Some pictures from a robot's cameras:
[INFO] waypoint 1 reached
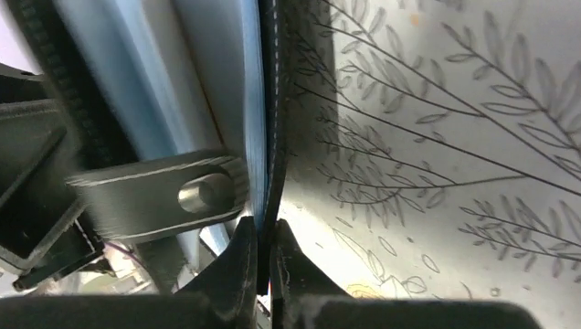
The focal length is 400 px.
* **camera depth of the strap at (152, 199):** 10.7 centimetres
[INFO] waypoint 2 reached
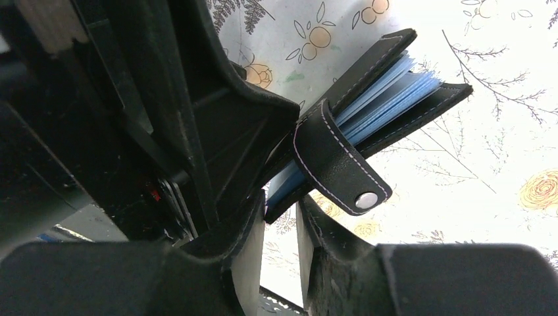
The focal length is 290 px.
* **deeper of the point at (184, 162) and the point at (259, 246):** the point at (259, 246)
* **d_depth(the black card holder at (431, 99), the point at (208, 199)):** 2.4 centimetres
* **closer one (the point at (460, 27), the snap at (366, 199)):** the snap at (366, 199)
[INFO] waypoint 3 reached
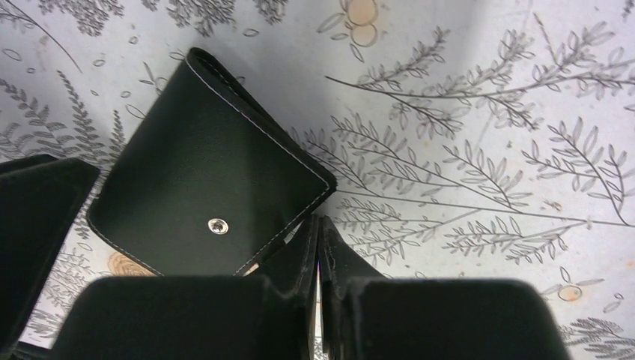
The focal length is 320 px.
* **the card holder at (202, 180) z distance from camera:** 13.3 centimetres
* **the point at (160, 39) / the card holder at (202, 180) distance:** 5.8 centimetres
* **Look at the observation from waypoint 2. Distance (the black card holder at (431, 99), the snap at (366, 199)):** 4.9 centimetres
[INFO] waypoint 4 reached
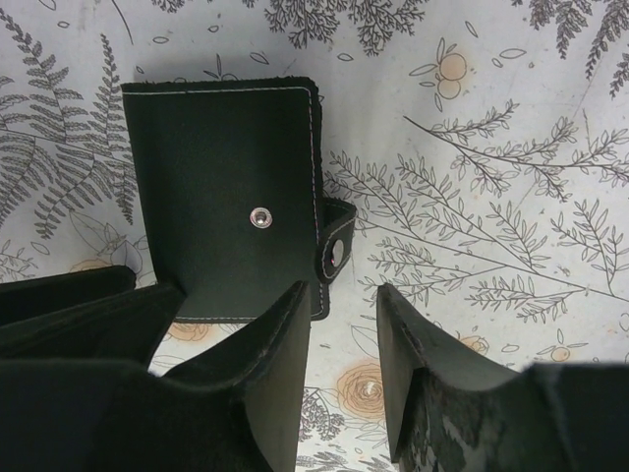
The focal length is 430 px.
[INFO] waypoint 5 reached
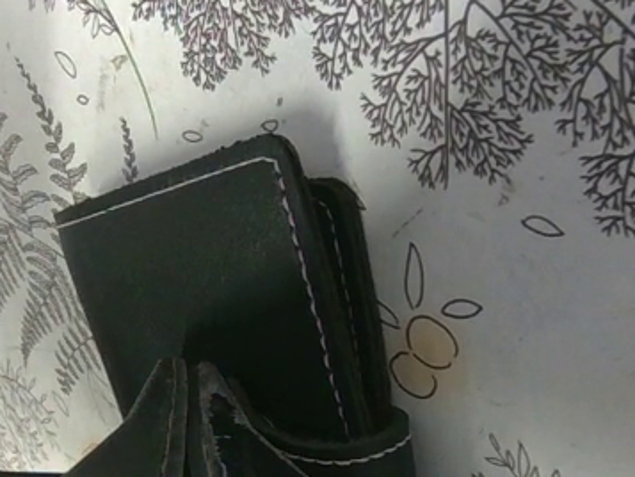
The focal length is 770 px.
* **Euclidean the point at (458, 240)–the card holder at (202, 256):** 4.6 centimetres
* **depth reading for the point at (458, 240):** 12.0 centimetres
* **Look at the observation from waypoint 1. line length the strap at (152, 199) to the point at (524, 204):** 8.9 centimetres
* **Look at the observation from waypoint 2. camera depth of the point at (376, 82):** 12.4 centimetres
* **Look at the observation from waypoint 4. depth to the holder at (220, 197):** 17.1 centimetres
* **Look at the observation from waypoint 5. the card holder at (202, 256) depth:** 13.9 centimetres
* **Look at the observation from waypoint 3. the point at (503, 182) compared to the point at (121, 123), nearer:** the point at (503, 182)
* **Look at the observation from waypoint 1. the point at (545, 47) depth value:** 6.5 centimetres
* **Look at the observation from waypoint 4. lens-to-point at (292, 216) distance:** 17.1 centimetres
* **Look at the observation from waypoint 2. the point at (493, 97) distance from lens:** 18.4 centimetres
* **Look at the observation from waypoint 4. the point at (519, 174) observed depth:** 17.0 centimetres
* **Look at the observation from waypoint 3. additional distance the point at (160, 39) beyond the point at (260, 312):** 9.3 centimetres
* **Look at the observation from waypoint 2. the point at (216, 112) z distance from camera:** 8.6 centimetres
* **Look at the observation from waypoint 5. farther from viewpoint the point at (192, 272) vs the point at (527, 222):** the point at (192, 272)
